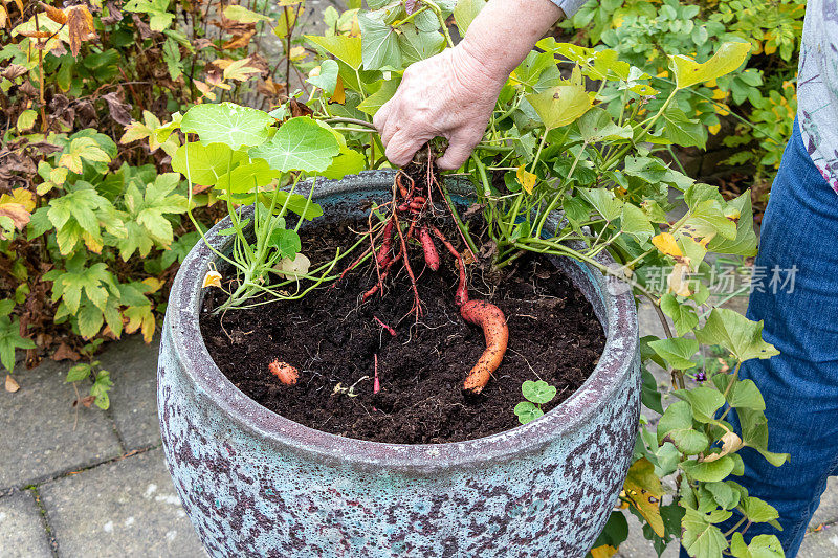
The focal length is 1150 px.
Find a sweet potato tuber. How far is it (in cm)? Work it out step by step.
Pixel: (492, 341)
Edge pixels: (481, 391), (487, 303)
Size in the image = √((487 - 481)² + (391 - 303)²) = 88 px
Physical size ≈ 9.7 cm
Depth = focal length · physical size / size in the image = 1150 · 9.7 / 88 = 126.8 cm
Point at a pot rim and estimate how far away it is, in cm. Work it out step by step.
Pixel: (386, 451)
Edge pixels: (172, 347), (612, 397)
Size in the image = √((612 - 172)² + (397 - 347)²) = 443 px
Physical size ≈ 43.4 cm
Depth = focal length · physical size / size in the image = 1150 · 43.4 / 443 = 112.7 cm
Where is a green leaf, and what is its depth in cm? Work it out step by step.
Pixel: (227, 125)
Edge pixels: (182, 119), (269, 129)
Size in the image = √((269 - 182)² + (129 - 119)²) = 88 px
Physical size ≈ 8.9 cm
Depth = focal length · physical size / size in the image = 1150 · 8.9 / 88 = 116.3 cm
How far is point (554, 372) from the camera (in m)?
1.248
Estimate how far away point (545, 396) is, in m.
1.175
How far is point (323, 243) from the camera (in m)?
1.439
